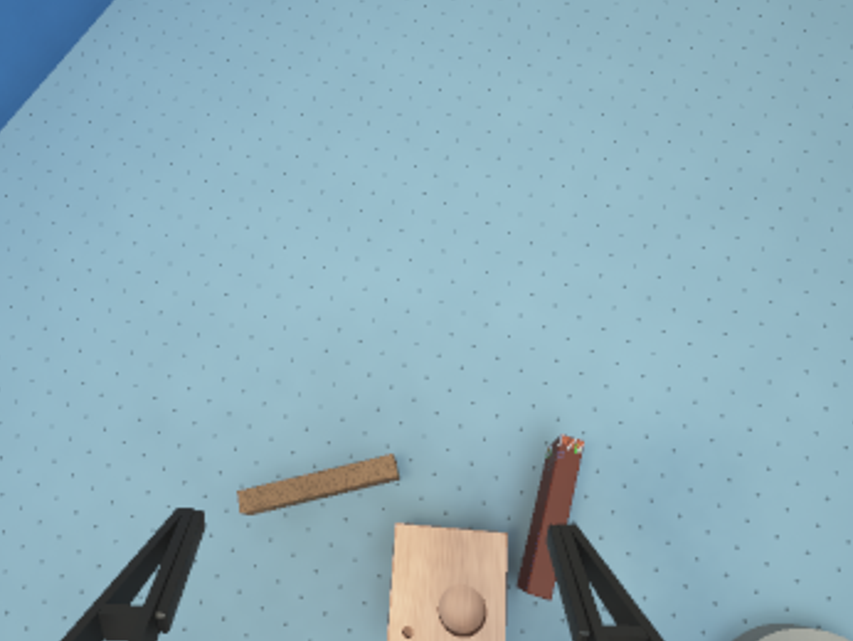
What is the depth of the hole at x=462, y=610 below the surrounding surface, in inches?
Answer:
0.7 inches
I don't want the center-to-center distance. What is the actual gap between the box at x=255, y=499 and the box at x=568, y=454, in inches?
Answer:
3.4 inches
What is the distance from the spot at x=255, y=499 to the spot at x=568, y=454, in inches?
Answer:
7.6 inches
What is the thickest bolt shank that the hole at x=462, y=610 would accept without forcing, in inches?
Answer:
1.1 inches
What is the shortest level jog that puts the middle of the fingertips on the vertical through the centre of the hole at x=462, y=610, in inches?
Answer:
1.8 inches
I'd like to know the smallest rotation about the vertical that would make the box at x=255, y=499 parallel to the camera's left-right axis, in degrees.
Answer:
14°
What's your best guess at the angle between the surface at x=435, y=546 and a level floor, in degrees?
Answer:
0°
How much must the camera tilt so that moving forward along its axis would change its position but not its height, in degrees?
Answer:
72°
